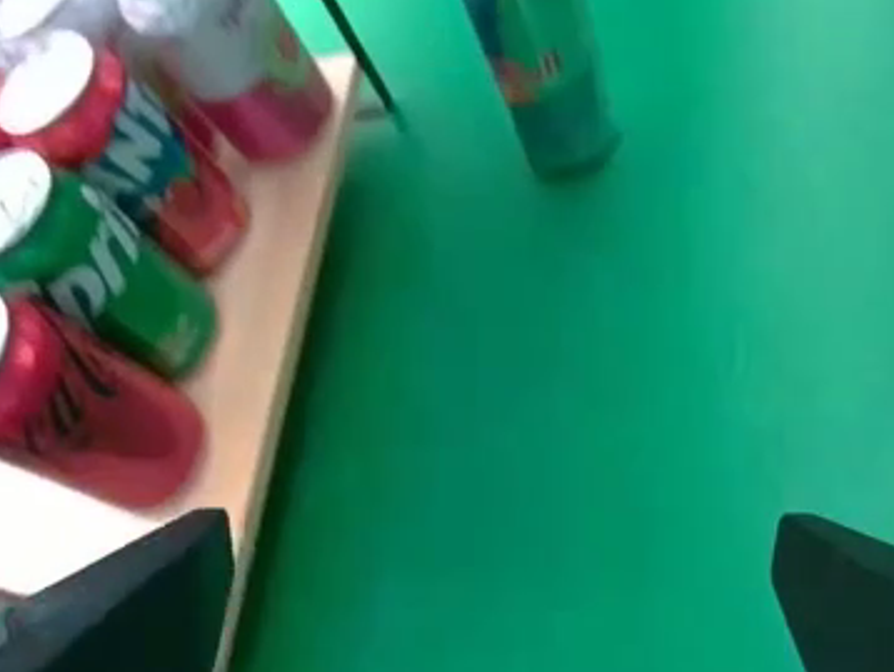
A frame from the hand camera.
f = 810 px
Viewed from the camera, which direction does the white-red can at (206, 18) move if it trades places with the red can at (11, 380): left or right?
Left.
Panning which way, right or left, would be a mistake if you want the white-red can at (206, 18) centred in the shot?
Right.
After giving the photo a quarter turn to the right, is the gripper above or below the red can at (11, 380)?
Below.
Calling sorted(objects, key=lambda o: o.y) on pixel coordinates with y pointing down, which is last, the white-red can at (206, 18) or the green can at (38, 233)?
The green can.
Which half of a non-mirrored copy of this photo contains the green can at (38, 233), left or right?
Left.
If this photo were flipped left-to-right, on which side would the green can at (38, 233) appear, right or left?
Right.
